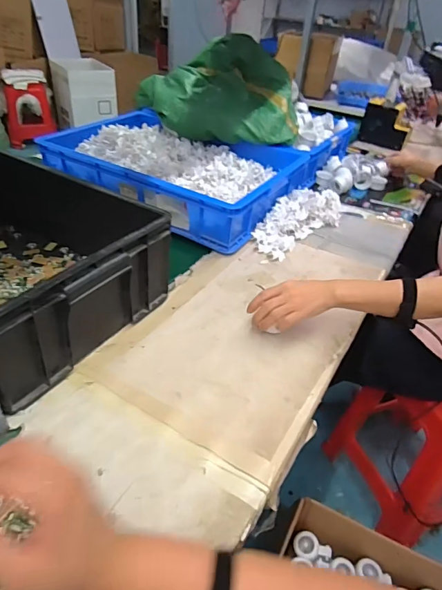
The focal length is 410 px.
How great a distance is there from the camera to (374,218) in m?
1.125

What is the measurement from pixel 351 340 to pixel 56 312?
0.474 m

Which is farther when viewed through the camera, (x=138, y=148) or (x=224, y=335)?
(x=138, y=148)

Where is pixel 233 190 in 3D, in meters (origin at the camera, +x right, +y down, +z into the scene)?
(0.031, -0.265, 1.043)

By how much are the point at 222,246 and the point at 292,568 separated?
63.5 centimetres

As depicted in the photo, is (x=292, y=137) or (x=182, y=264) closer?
(x=182, y=264)

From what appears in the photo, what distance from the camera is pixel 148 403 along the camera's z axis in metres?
0.574

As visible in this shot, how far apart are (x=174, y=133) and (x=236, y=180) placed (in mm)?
247

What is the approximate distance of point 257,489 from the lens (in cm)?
48.9

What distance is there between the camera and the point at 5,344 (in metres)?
0.488

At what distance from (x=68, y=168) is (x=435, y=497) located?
1.166 metres

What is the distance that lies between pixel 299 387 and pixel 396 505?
31.90 inches

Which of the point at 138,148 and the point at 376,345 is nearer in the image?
the point at 376,345

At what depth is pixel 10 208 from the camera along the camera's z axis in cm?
88.6

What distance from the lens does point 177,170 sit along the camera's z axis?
1.032 metres

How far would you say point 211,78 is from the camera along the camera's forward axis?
1189mm

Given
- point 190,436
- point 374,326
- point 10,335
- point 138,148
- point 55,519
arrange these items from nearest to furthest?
point 55,519
point 10,335
point 190,436
point 374,326
point 138,148

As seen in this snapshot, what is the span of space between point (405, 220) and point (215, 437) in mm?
898

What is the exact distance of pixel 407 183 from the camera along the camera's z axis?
1.358m

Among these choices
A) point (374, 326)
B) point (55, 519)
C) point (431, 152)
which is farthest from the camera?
point (431, 152)

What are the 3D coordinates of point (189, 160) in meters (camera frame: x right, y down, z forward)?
(-0.083, -0.355, 1.089)

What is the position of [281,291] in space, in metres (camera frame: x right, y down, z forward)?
(0.100, -0.005, 0.682)

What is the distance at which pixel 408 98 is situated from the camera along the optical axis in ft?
6.959
